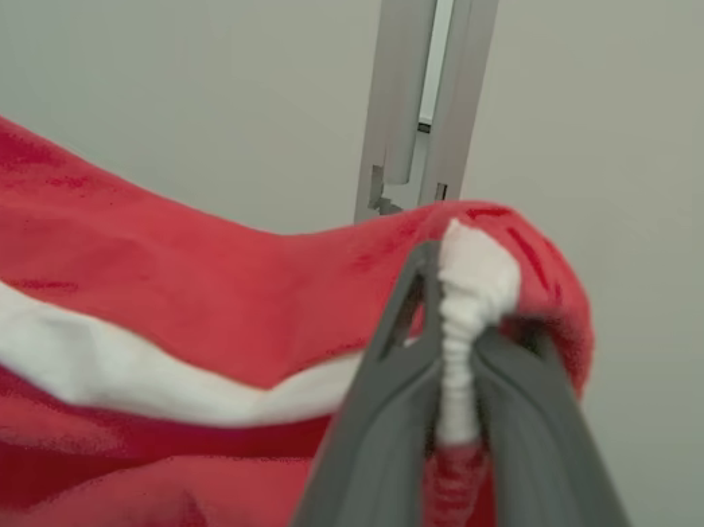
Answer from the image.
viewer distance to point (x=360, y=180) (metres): 0.516
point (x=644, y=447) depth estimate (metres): 0.506
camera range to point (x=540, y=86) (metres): 0.440
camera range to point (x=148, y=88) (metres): 0.553
